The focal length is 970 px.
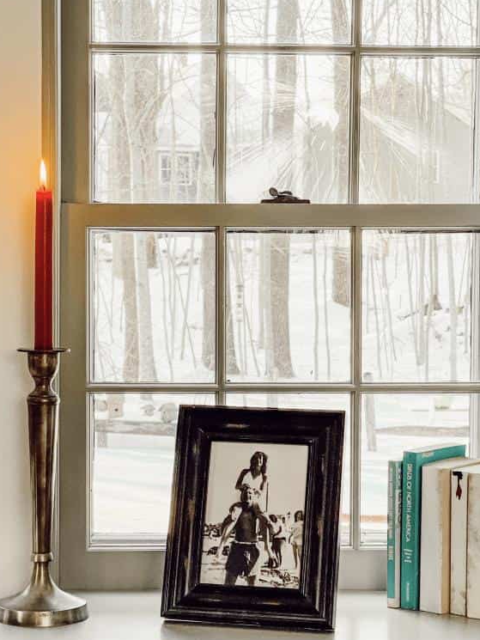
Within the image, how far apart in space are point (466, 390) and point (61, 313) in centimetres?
77

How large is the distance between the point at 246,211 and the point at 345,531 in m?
0.62

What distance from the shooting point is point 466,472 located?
163 cm

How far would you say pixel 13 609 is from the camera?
1580 millimetres

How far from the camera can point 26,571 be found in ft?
5.60

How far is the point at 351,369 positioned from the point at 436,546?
36 cm

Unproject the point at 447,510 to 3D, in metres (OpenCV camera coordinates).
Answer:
(0.35, 0.32, 1.64)

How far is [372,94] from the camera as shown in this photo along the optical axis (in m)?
1.83

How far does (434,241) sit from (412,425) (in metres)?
0.35

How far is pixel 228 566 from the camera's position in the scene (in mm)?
1632

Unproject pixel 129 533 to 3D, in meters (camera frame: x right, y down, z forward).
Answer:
(-0.21, 0.40, 1.81)

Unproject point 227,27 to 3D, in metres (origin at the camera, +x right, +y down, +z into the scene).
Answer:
(-0.02, -0.54, 1.81)

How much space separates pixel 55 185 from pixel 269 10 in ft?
1.69

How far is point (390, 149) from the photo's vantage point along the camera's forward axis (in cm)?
183

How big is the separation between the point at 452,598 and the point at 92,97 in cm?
110

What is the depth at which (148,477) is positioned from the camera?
71.0 inches

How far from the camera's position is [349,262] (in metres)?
1.82

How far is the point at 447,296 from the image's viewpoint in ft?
6.04
